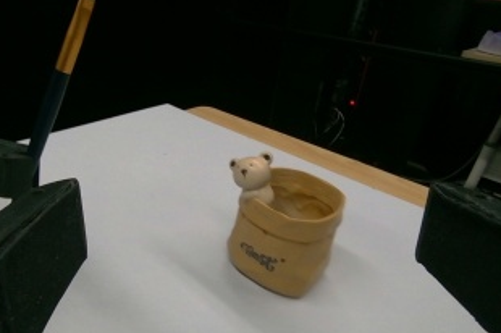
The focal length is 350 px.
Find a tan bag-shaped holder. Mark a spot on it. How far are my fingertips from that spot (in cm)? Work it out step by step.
Where the fingertips would meet: at (246, 199), depth ≈ 11.2 cm
Tan bag-shaped holder: at (285, 230), depth ≈ 24.4 cm
Forward = object depth − fingertip depth = 24.4 − 11.2 = 13.2 cm
Right of the fingertips ≈ 3.7 cm
Down from the fingertips ≈ 2.9 cm
Straight-line distance = √(forward² + right² + down²) = √(13.2² + 3.7² + 2.9²) = 14.0 cm
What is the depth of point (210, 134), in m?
0.55
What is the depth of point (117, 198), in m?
0.39
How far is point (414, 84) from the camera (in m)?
1.54
